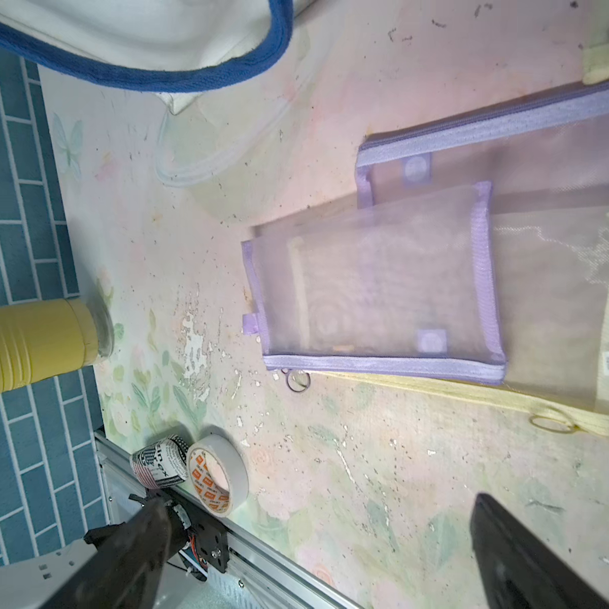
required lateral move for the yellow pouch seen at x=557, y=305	right
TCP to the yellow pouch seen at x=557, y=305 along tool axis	4.8 inches
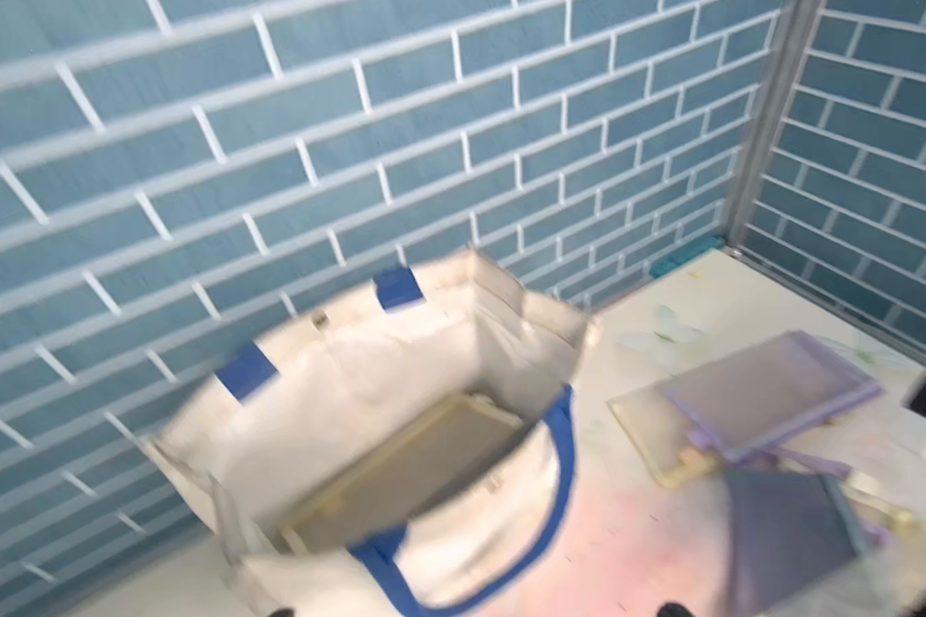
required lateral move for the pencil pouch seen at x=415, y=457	left
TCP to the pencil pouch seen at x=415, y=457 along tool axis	13.1 inches
